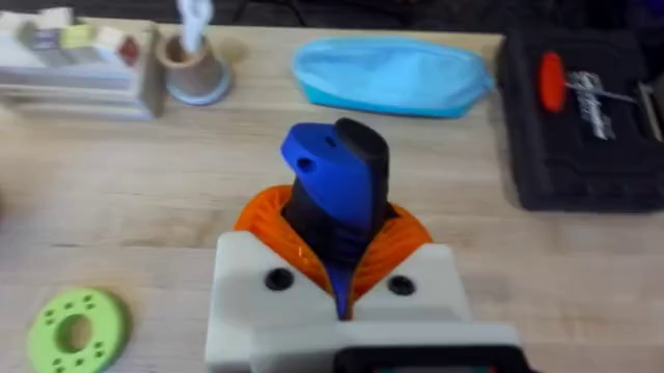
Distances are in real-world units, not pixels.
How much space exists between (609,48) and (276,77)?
0.425 m

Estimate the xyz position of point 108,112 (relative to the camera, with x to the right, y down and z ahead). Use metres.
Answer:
(-0.285, -0.086, 0.473)

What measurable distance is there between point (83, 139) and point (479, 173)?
49.6cm

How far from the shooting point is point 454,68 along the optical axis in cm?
42.7

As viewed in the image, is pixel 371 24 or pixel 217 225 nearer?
pixel 217 225

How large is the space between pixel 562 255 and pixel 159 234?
18.56 inches

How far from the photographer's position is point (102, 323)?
383mm

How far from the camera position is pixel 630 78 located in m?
0.459

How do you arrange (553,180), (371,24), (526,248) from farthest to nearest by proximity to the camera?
(371,24), (526,248), (553,180)

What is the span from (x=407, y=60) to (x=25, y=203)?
47.0cm

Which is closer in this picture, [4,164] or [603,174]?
[603,174]

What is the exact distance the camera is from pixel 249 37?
530mm

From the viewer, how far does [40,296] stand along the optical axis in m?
0.407

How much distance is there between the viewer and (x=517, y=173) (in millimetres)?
463

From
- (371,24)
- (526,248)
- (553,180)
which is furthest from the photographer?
(371,24)

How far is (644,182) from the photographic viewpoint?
1.368ft

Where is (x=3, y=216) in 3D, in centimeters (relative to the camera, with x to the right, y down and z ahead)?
(-38.1, 4.0, 43.4)

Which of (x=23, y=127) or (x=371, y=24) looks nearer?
(x=23, y=127)

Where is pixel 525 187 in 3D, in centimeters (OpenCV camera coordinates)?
(22.0, 0.7, 44.1)

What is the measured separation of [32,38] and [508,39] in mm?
576

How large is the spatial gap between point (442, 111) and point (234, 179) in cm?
27.1

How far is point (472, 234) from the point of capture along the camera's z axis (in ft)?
1.482

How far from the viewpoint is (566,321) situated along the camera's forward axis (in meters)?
0.423
